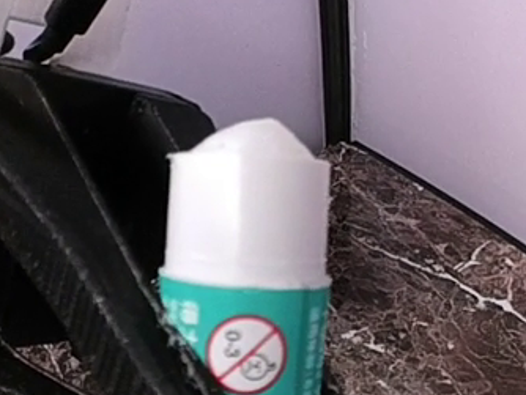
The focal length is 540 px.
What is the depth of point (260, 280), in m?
0.067
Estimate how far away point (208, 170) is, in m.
0.068
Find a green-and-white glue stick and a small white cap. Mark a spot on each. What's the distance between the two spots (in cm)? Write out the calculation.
Green-and-white glue stick: pixel (244, 271), depth ~ 6.7 cm
Small white cap: pixel (248, 192), depth ~ 6.7 cm
Offset across the image ~ 1.0 cm
Depth offset = 6.7 - 6.7 = 0.0 cm
Straight-line distance = sqrt(offset across the image**2 + depth offset**2) = sqrt(1.0**2 + 0.0**2) = 1.0 cm
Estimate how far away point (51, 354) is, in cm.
52.3
